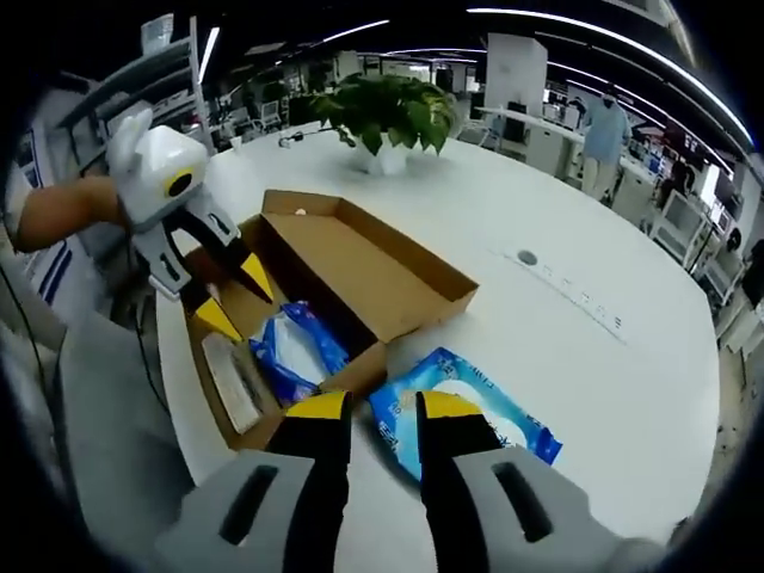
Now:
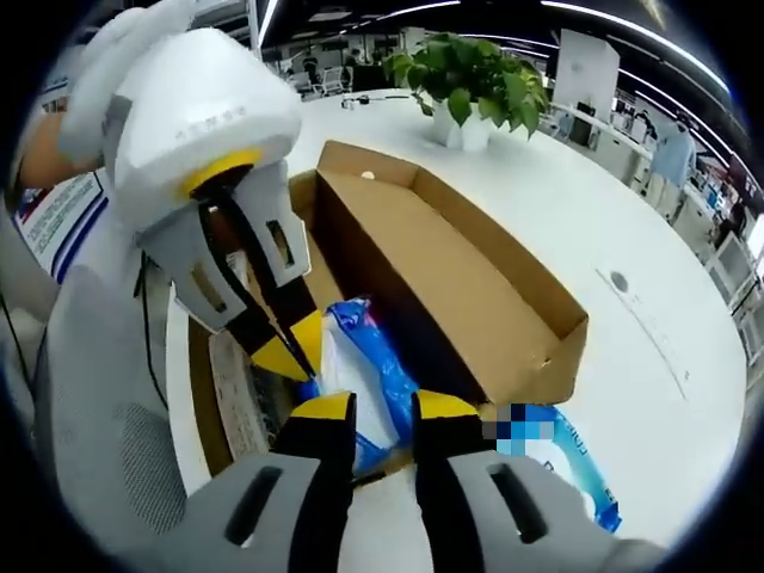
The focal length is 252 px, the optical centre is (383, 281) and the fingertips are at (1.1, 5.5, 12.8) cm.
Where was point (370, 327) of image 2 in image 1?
[311, 318]
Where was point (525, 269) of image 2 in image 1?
[423, 261]
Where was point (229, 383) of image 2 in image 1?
[221, 368]
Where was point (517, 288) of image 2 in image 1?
[417, 274]
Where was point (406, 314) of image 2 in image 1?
[327, 300]
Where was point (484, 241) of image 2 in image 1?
[392, 248]
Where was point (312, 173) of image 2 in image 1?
[257, 217]
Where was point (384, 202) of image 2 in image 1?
[314, 231]
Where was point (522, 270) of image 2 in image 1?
[420, 262]
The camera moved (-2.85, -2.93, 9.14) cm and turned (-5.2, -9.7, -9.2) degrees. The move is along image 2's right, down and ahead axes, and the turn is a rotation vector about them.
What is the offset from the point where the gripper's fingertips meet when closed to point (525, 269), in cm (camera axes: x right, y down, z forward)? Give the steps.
Match in image 1: (423, 261)
Lens distortion: too large to triangulate
Depth by eye ~ 22.9 cm
Right of the camera ~ 14.6 cm
Down from the camera ~ -1.3 cm
Offset = (right, down, depth) - fingertips = (14.6, -1.3, 22.9) - (1.1, 5.5, 12.8) = (13.5, -6.8, 10.1) cm
If I closed now, would that point be between the fingertips? no
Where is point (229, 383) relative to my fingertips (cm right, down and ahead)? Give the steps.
Match in image 1: (221, 368)
Lens distortion: too large to triangulate
Depth by eye ~ 13.8 cm
Right of the camera ~ -10.4 cm
Down from the camera ~ 6.9 cm
Offset = (right, down, depth) - fingertips = (-10.4, 6.9, 13.8) - (1.1, 5.5, 12.8) = (-11.5, 1.4, 1.0) cm
If I closed now, would that point be between the fingertips? no
